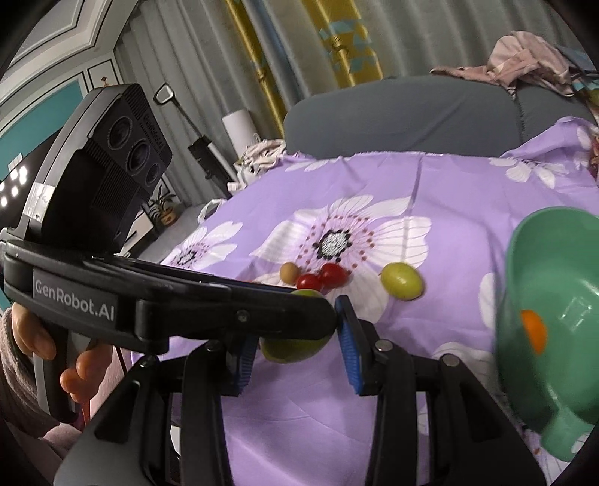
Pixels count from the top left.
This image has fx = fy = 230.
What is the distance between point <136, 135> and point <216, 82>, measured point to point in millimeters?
1531mm.
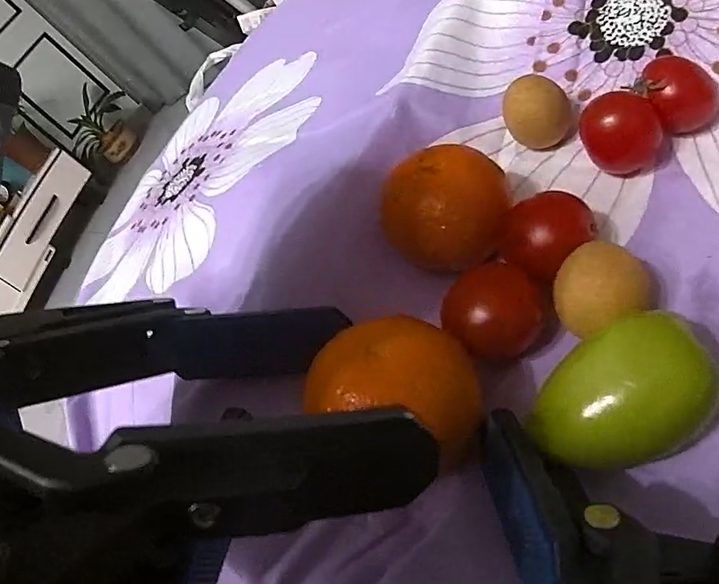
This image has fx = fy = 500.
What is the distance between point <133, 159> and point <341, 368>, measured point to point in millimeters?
2232mm.
